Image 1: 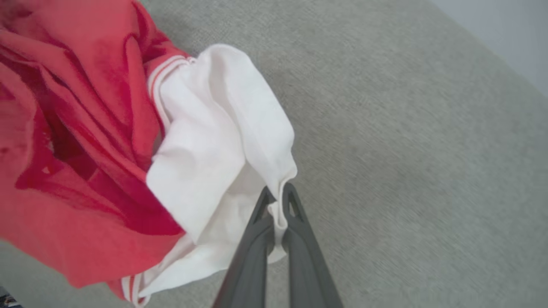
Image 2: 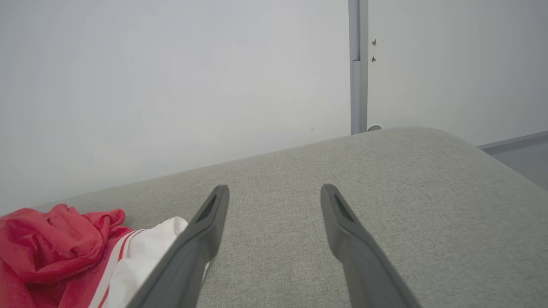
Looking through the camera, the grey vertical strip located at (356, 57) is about 58 centimeters away.
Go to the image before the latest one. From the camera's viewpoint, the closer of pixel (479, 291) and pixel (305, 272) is pixel (305, 272).
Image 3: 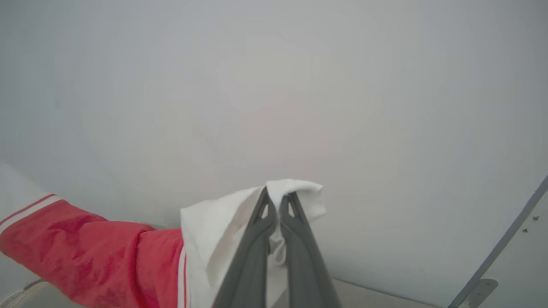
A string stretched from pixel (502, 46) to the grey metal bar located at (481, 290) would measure 64 centimeters.
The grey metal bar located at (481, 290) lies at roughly 54 centimeters from the camera.
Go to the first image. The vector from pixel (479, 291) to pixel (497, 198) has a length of 8 centimeters.
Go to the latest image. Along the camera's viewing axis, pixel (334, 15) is 32 centimeters out.
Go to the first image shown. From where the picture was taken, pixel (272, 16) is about 18 centimeters away.
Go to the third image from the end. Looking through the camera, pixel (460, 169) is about 17 centimeters away.
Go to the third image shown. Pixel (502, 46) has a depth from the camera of 26 centimeters.
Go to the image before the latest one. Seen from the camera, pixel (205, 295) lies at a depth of 21 centimeters.
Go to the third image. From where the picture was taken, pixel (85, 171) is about 79 centimeters away.
